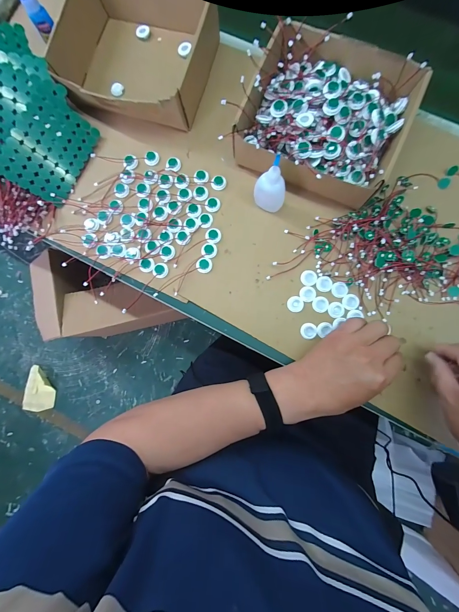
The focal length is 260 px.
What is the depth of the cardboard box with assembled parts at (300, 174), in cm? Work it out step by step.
Endpoints: (252, 85), (403, 143)
True size ≈ 22.8 cm
Size in pixels = sqrt((403 - 252)^2 + (143 - 85)^2) = 162 px
Depth = focal length * true size / size in pixels = 260 * 22.8 / 162 = 36.6 cm
